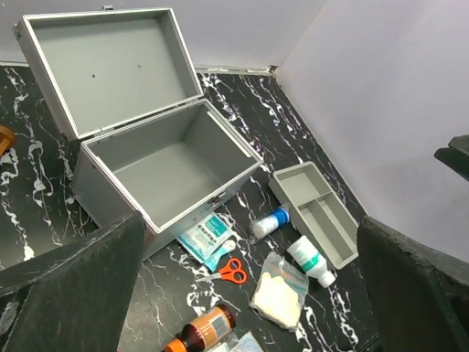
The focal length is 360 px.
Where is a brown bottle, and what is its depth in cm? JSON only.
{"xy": [206, 330], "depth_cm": 48.0}
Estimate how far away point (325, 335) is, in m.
0.63
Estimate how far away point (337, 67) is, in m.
0.96
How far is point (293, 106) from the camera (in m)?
1.02
